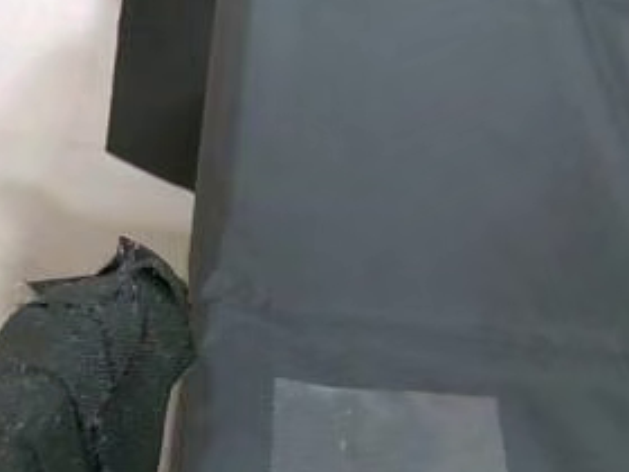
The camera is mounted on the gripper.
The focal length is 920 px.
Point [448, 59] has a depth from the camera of 31 cm.
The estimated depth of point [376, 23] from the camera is 32 cm.
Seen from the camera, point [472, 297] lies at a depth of 24 cm.
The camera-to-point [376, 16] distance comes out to 32 cm.
